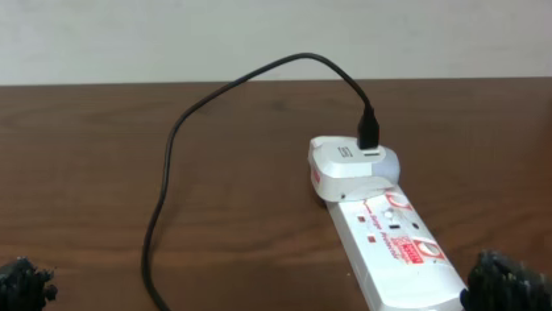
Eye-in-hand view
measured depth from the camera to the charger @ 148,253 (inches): 13
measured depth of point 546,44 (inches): 26
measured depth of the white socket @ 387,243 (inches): 13
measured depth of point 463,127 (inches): 21
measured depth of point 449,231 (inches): 15
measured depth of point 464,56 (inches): 25
